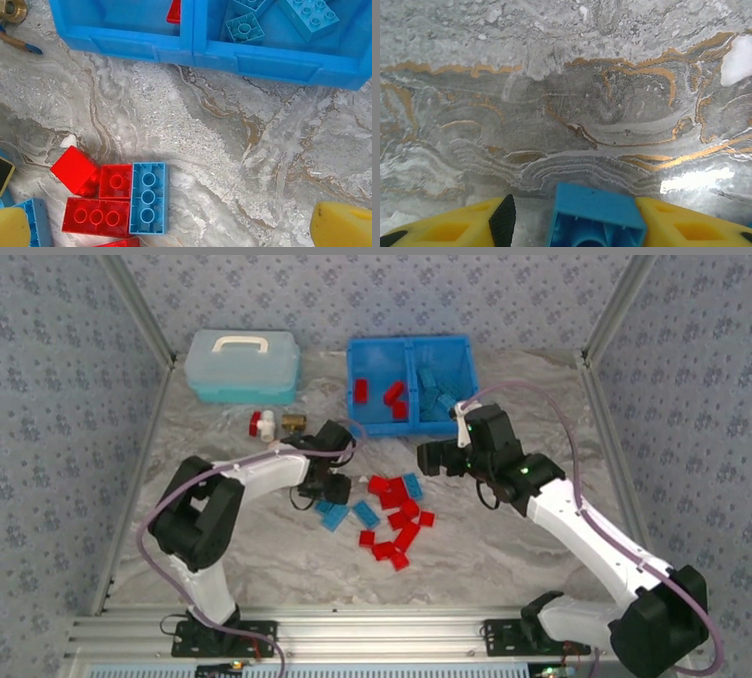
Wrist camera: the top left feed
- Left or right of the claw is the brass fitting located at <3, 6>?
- Left
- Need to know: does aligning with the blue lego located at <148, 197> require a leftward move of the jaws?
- Yes
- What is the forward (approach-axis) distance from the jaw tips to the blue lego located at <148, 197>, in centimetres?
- 13.9 cm
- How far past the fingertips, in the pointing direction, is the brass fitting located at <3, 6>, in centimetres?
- 33.1 cm
